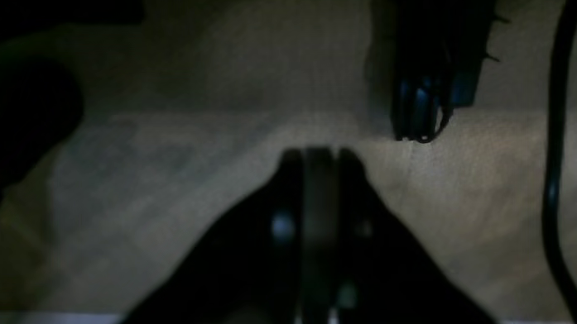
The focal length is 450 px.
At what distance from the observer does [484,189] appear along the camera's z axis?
2.459ft

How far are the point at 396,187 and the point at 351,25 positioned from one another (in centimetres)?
28.8

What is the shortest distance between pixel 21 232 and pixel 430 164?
2.559ft

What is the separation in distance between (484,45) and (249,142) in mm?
363

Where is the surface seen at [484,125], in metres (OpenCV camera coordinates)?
(0.298, -0.055, 0.678)

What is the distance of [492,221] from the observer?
2.595 ft

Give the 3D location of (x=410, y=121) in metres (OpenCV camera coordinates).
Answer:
(0.171, -0.056, 0.631)

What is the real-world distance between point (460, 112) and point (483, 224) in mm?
245

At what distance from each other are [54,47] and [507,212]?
0.76 meters

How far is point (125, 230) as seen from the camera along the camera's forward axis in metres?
0.86

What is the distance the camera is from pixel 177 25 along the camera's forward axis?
0.62 meters

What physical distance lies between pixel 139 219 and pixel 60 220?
0.15 m

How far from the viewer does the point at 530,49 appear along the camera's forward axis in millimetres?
605

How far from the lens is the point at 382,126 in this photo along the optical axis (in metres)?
0.69

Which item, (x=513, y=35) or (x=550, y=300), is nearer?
(x=513, y=35)

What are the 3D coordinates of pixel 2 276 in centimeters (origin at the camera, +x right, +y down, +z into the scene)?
(-61.7, 24.9, 97.9)

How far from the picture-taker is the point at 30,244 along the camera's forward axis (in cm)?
90.7

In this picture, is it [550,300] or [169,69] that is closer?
[169,69]

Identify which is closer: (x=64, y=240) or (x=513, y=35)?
(x=513, y=35)

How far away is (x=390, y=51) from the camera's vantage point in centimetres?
61.9

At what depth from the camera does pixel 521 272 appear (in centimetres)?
86.1
